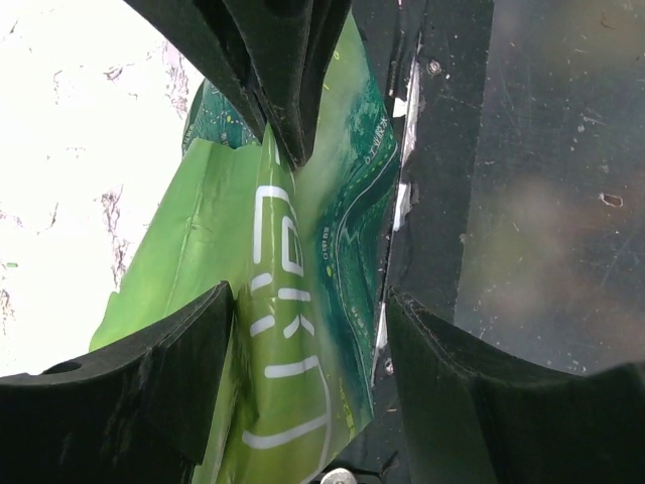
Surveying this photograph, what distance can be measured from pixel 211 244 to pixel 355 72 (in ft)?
0.316

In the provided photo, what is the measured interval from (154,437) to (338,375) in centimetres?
7.5

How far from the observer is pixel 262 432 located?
110 mm

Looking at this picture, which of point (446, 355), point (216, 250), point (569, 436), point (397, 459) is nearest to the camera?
point (569, 436)

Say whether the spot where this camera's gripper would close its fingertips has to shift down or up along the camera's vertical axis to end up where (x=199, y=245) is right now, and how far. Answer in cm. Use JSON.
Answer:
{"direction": "up", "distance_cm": 1.9}

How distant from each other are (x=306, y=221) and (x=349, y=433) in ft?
0.266

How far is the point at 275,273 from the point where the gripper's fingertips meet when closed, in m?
0.040

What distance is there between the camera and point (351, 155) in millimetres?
171

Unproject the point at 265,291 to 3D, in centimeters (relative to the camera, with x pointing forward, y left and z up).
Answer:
(11.2, 1.7, -1.3)

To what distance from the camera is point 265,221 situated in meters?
0.113

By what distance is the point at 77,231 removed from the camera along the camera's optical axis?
27.6cm

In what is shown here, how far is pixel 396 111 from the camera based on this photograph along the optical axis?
1.034 feet

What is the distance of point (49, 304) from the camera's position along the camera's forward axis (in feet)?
0.897

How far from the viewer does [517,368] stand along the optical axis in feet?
0.245

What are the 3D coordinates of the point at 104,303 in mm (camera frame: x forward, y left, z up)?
(279, 158, -40)

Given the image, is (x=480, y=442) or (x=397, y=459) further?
(x=397, y=459)

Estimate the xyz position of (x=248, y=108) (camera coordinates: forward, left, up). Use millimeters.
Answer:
(108, 21, 38)

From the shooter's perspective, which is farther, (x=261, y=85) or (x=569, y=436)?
(x=261, y=85)

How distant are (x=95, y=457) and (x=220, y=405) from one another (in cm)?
6.2

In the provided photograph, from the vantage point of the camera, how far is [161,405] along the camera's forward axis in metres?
0.086

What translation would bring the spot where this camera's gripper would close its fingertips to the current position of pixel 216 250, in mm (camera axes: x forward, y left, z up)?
(12, 38, 17)

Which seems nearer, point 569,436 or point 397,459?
point 569,436

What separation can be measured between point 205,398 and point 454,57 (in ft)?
1.044

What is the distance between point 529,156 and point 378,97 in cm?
21.4

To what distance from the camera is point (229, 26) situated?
0.084 m

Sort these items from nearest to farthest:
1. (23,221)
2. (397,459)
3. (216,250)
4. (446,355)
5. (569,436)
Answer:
(569,436)
(446,355)
(216,250)
(23,221)
(397,459)

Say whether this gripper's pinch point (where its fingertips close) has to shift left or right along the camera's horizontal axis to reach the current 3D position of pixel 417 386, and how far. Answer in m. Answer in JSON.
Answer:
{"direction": "right", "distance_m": 0.030}
